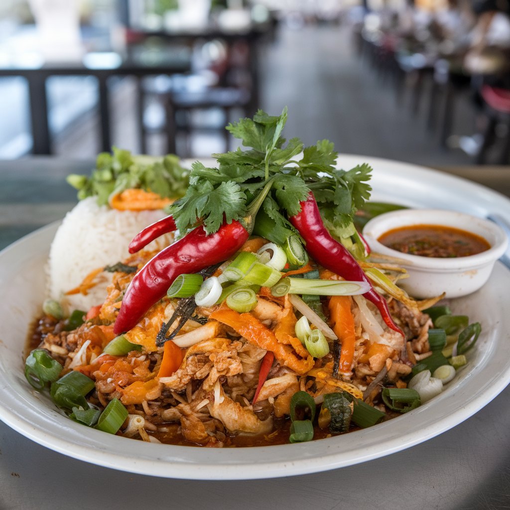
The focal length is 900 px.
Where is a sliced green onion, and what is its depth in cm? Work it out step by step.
Pixel: (326, 287)
Endpoints: (291, 285), (369, 289)
Apparent size = sqrt((369 - 291)**2 + (289 - 285)**2) = 78 px
Real size ~ 3.7 cm
Distance = focal length * real size / apparent size = 900 * 3.7 / 78 = 42.7 cm
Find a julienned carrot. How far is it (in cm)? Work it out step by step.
Pixel: (262, 338)
Endpoints: (218, 309), (309, 369)
Apparent size = sqrt((309 - 218)**2 + (369 - 309)**2) = 109 px
Real size ~ 4.9 cm
Distance = focal length * real size / apparent size = 900 * 4.9 / 109 = 40.5 cm
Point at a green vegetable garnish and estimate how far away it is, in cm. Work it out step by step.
Pixel: (131, 176)
Endpoints: (66, 179), (188, 172)
Apparent size = sqrt((188 - 66)**2 + (179 - 172)**2) = 122 px
Real size ~ 8.1 cm
Distance = focal length * real size / apparent size = 900 * 8.1 / 122 = 59.8 cm
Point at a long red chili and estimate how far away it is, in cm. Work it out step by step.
Pixel: (334, 254)
Endpoints: (300, 211), (403, 335)
Apparent size = sqrt((403 - 300)**2 + (335 - 211)**2) = 161 px
Real size ~ 7.6 cm
Distance = focal length * real size / apparent size = 900 * 7.6 / 161 = 42.5 cm
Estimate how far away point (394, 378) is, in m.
0.436
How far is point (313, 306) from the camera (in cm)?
42.4
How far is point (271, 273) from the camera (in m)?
0.408
